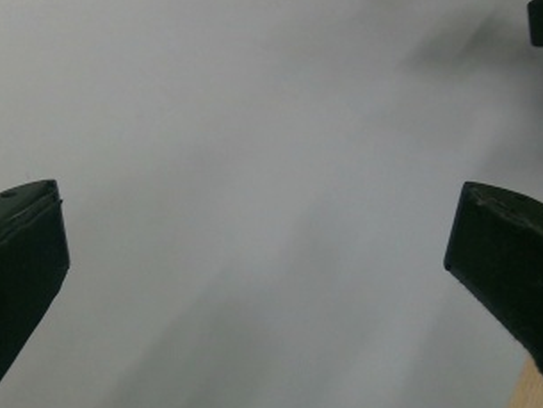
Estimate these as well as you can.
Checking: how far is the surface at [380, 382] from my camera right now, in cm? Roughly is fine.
Looks like 14 cm.

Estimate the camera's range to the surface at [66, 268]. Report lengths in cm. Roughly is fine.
That's 9 cm.

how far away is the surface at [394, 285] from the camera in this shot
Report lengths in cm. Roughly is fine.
Its depth is about 16 cm.

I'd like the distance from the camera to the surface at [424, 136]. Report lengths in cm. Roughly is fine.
It's 21 cm away.

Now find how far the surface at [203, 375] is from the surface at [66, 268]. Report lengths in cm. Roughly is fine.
7 cm

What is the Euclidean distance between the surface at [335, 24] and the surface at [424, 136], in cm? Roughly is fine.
Just about 11 cm.

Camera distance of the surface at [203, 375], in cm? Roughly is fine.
Depth: 13 cm.

